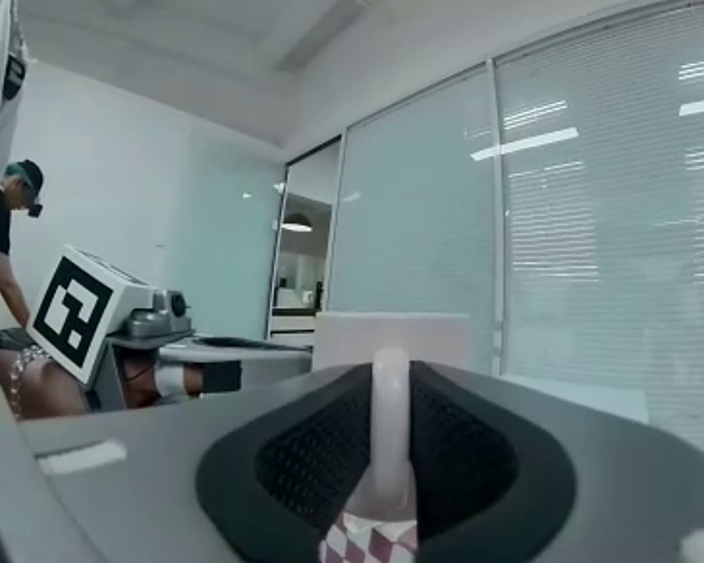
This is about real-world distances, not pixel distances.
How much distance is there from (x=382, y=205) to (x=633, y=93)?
1472mm

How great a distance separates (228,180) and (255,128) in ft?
2.318

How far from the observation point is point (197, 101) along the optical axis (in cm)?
251.3

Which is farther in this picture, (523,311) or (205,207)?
(205,207)

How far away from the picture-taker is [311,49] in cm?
264.9

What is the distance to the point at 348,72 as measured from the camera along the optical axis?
2.208m

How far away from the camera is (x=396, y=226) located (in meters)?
1.698

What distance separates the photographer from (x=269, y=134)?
297.2 centimetres

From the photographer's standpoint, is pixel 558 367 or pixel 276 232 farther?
pixel 276 232

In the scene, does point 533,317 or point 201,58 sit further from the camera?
point 201,58

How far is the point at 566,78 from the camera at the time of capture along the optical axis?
0.894 m

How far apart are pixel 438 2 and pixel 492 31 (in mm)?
673

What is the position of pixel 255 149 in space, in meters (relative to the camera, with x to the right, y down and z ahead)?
(-1.049, -1.341, 2.830)

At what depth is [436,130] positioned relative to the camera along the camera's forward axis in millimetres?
1481

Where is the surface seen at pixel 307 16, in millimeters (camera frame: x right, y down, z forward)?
(-531, -2465, 2094)

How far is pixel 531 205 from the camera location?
1.081 metres

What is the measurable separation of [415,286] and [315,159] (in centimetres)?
179.3

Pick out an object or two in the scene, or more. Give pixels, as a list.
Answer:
- handle (386, 442)
